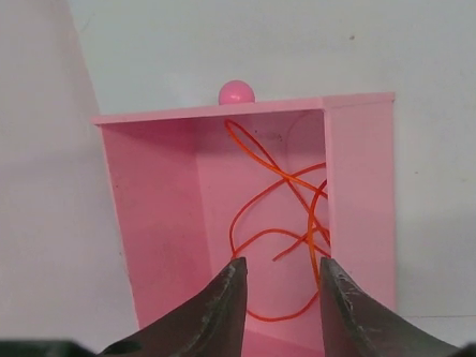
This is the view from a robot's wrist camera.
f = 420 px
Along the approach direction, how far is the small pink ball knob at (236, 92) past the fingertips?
The forward distance from the fingertips along the gripper's pointing direction to the small pink ball knob at (236, 92) is 10.3 cm.
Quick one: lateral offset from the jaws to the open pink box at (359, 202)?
Laterally, the open pink box at (359, 202) lies away from the gripper tips by 3.4 cm to the right.
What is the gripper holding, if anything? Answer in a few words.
nothing
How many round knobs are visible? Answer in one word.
one
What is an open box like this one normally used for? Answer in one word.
storage
